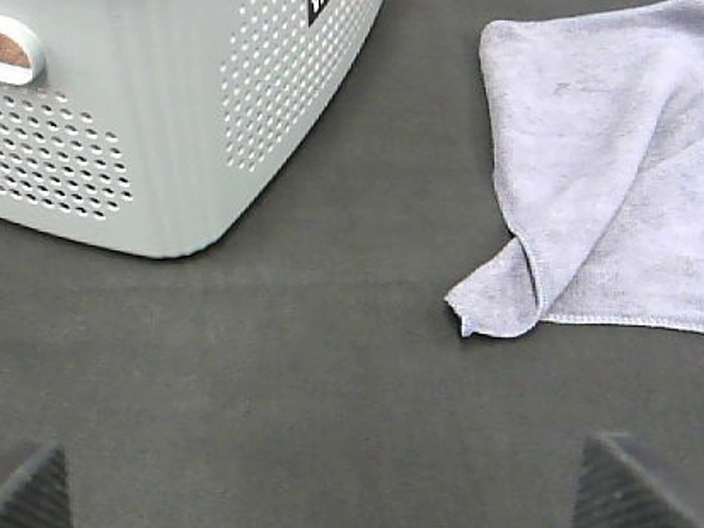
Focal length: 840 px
Please compute the straight-line distance between the surface at [669, 493] and the surface at [525, 45]. Reply in plain English.
I'd say 58.1 cm.

Find the distance between the surface at [142, 416] and the camera. Reply in plain English.
Somewhere near 41.7 cm.

Tell me how far into the scene the surface at [525, 45] sits, measured from the camera. Reply in plain English.
Roughly 64.0 cm.

distance camera the surface at [271, 63]
Reply in plain English.
Roughly 46.3 cm from the viewpoint.

Estimate the camera's range to the surface at [444, 406]. Reply in plain English.
Maybe 42.8 cm.

